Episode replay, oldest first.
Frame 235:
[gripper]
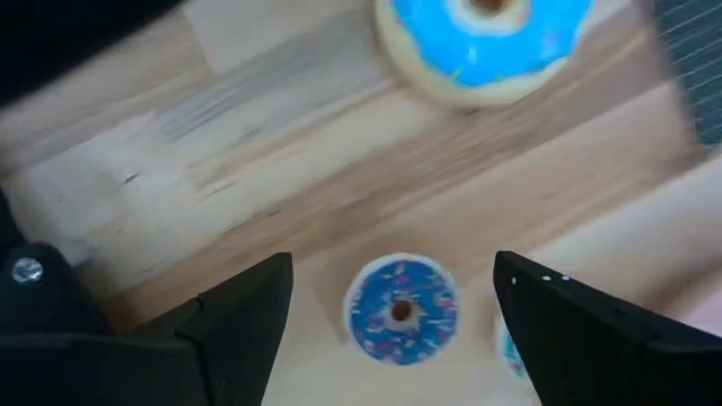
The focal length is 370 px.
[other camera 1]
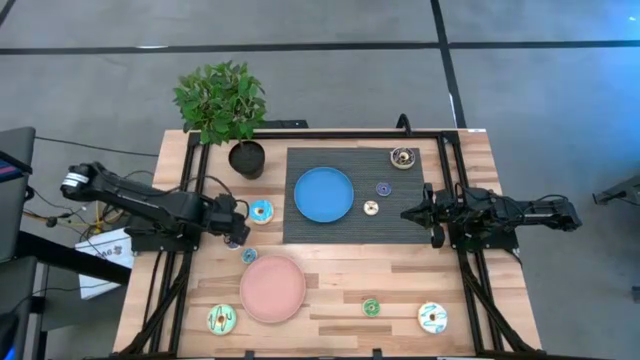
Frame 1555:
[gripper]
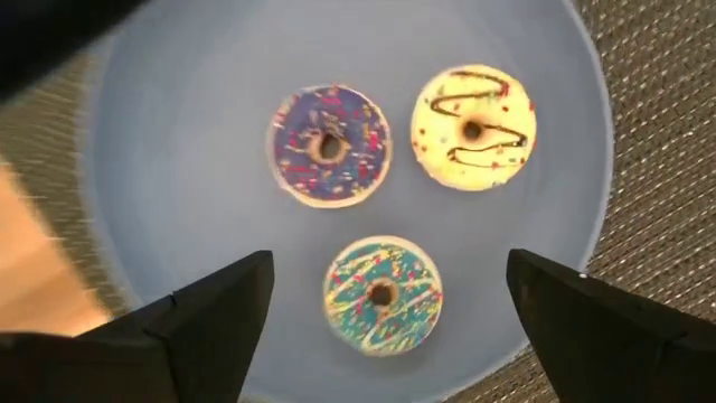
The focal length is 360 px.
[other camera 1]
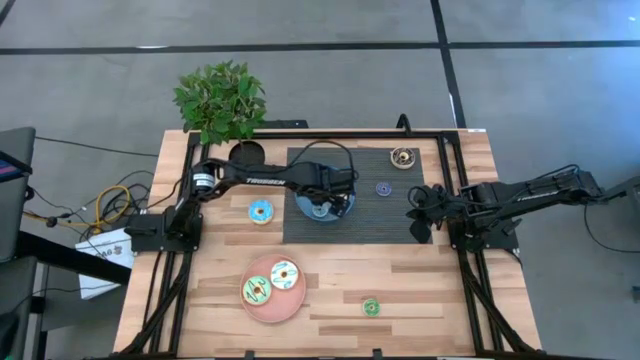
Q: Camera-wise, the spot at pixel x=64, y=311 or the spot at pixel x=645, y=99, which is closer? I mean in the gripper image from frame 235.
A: The spot at pixel x=64, y=311.
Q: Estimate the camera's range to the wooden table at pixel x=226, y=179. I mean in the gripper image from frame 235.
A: Roughly 16.0 cm.
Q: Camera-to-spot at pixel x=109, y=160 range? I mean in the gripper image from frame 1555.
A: Roughly 15.8 cm.
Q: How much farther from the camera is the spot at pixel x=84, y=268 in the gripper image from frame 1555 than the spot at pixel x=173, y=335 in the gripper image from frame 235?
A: 11.1 cm.
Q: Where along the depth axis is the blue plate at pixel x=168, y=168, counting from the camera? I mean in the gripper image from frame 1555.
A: Roughly 15.4 cm.
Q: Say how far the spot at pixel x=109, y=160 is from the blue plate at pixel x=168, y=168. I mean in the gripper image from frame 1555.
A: Roughly 2.9 cm.
